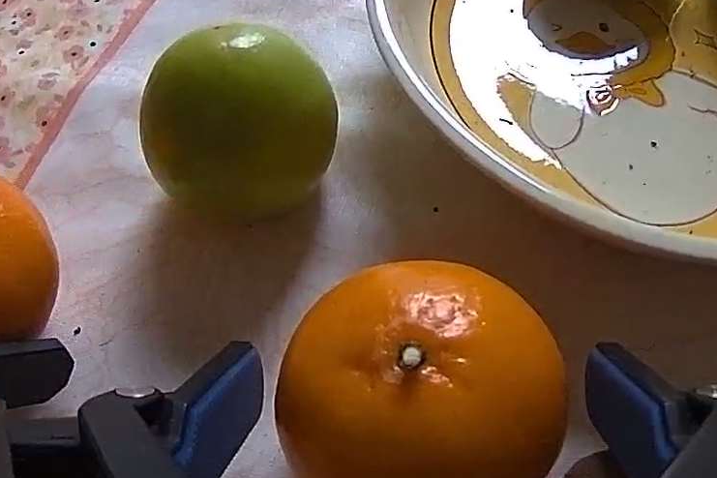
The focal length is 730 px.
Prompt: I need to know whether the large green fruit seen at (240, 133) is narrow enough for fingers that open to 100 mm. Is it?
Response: Yes.

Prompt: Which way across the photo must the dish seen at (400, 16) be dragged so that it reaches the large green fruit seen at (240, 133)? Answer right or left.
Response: Left.

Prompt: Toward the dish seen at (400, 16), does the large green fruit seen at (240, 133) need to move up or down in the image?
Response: Up.

